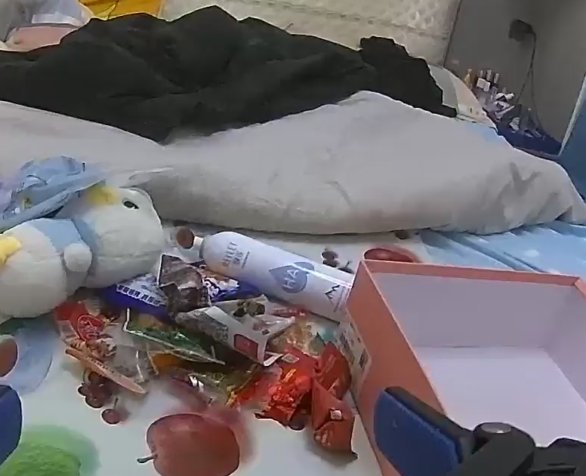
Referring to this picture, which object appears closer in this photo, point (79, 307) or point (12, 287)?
point (12, 287)

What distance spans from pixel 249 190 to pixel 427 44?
1.682 m

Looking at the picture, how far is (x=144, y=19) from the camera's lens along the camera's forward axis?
43.99 inches

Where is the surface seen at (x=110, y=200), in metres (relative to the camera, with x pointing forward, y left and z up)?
(0.608, 0.202, 0.043)

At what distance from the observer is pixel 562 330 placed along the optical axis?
703 mm

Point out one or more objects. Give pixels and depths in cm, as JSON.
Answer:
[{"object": "plush toy", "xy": [65, 254], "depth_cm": 52.8}, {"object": "white bottle", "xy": [275, 271], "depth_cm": 66.9}, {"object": "empty deep pink box", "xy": [518, 361], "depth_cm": 69.6}, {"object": "grey duvet", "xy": [124, 149], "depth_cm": 78.9}]

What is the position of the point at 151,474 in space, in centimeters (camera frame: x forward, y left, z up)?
(43.0, 11.3, -19.7)

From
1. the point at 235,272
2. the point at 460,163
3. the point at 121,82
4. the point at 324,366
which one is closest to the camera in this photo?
the point at 324,366

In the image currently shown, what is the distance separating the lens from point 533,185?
1.034 m

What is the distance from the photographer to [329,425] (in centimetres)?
49.1

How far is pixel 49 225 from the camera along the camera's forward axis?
1.799 ft

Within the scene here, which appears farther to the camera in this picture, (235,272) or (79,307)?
(235,272)

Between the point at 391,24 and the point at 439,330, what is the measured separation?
1734mm

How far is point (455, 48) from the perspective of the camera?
223.7cm

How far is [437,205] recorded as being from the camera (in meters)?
0.888

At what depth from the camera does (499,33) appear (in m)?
2.232

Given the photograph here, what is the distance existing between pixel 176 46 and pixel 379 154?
0.415 metres

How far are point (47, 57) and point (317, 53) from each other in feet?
1.781
